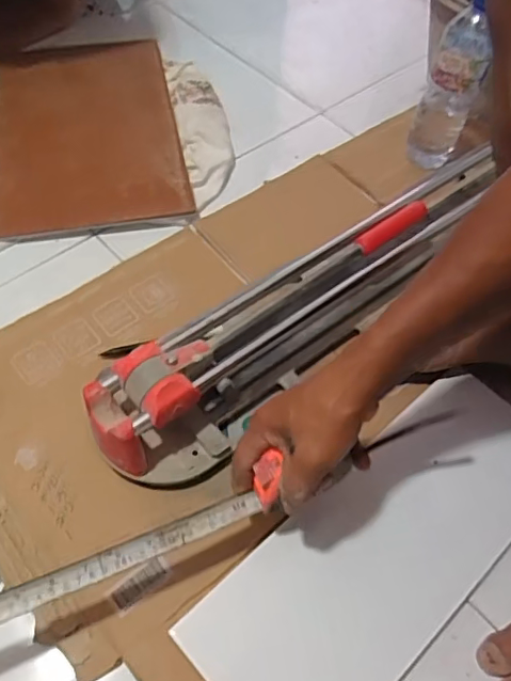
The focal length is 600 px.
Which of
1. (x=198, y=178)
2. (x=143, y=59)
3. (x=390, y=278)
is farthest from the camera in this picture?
(x=143, y=59)

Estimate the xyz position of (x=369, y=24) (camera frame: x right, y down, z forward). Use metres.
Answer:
(0.210, -0.586, 1.144)

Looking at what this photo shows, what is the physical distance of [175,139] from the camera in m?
0.841

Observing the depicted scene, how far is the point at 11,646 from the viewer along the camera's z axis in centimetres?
48.0

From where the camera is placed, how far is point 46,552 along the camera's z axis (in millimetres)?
517

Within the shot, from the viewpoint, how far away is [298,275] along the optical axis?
620 mm

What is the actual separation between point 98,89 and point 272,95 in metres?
0.316

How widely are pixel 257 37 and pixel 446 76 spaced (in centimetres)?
45.9

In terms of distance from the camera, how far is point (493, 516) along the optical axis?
0.582 meters

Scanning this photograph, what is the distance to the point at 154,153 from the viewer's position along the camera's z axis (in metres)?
0.816

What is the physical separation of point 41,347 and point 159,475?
20.7cm

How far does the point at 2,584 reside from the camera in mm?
502

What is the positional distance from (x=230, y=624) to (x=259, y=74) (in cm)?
90.4

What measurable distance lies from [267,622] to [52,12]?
1.001 metres

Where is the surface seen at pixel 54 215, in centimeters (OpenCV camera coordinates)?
(-24.5, -15.2, 73.4)

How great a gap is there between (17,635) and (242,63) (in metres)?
0.940

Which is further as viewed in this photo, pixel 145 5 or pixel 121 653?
pixel 145 5

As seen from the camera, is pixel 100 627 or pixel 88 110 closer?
pixel 100 627

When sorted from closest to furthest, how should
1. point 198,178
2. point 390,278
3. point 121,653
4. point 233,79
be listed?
point 121,653, point 390,278, point 198,178, point 233,79

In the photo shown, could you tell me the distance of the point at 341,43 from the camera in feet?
3.687

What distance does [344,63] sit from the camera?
111.5 centimetres

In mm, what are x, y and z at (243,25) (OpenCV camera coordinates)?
(-23, -562, 1097)

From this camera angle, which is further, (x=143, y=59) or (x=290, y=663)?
(x=143, y=59)
